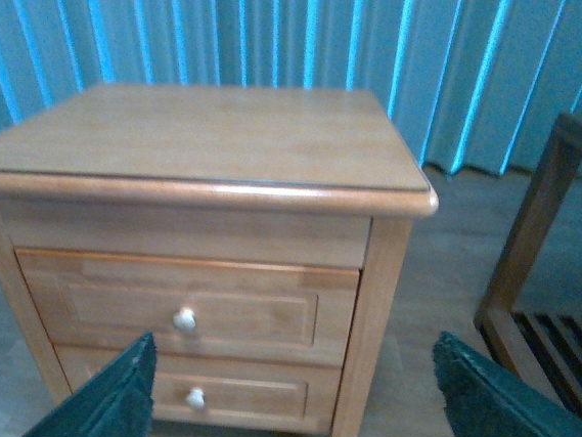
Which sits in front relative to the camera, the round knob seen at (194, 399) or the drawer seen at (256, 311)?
The drawer.

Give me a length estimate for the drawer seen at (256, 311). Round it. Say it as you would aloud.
Thirty-seven centimetres.

